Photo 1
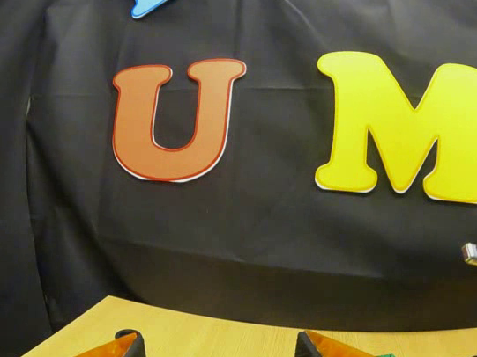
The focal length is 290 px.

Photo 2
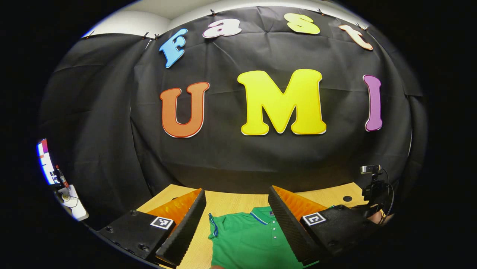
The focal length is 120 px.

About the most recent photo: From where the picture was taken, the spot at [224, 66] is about 404 millimeters away.
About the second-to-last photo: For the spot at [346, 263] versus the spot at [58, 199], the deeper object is the spot at [58, 199].
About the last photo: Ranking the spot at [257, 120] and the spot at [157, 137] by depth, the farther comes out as the spot at [157, 137].
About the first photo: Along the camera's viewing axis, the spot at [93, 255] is 544 millimeters out.
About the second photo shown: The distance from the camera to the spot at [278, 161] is 400 millimeters.
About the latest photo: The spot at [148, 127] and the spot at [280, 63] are 711 millimeters apart.
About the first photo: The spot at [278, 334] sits 422 millimeters from the camera.
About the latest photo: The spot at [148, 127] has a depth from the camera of 513 millimeters.
